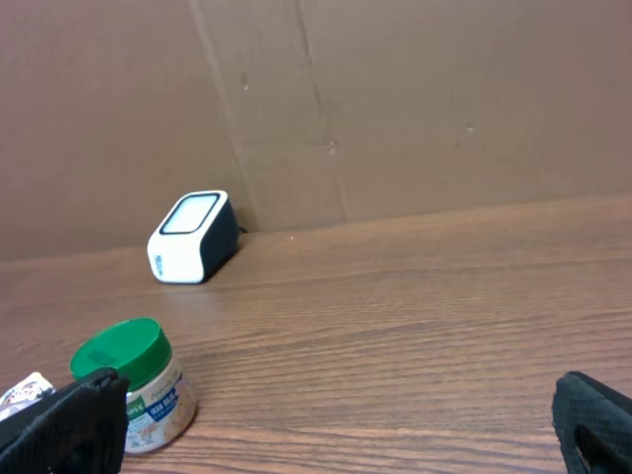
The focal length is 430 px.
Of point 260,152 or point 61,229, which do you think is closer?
point 260,152

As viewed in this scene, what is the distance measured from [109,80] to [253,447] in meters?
0.58

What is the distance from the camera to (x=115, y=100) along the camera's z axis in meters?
0.68

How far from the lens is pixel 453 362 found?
34.4cm

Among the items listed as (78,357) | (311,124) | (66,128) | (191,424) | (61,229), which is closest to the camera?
(78,357)

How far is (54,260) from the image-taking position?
0.82 meters

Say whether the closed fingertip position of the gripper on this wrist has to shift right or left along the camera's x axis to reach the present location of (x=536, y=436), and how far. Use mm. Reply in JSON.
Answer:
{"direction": "right", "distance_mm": 137}

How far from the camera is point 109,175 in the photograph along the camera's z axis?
2.457 feet

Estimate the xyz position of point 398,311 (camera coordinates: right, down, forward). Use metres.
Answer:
(0.084, 0.075, 0.425)

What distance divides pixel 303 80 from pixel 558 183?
1.229 feet

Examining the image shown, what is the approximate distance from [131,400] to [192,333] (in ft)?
0.54

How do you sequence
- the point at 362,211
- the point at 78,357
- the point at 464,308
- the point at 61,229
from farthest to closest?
the point at 61,229 > the point at 362,211 > the point at 464,308 > the point at 78,357

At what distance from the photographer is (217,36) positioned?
23.13 inches

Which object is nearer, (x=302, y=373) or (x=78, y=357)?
(x=78, y=357)

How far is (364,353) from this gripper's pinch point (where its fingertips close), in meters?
0.30

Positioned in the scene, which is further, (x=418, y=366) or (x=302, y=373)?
(x=302, y=373)

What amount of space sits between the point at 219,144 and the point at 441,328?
0.44m

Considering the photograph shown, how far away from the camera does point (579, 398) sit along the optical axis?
81mm

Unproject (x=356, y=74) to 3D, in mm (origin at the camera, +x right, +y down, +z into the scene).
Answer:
(54, -215, 561)

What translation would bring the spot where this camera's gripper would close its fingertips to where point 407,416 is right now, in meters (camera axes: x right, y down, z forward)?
(0.060, 0.097, 0.213)

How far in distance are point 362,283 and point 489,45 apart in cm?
32.8

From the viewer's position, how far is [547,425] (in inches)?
10.69

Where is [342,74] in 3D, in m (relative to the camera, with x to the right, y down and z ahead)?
(0.037, -0.216, 0.565)

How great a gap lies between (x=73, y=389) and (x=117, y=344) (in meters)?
0.28

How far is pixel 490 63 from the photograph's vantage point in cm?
51.2

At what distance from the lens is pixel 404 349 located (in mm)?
373

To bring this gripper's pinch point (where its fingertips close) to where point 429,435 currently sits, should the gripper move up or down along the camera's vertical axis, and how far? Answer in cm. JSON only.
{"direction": "down", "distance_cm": 10.3}
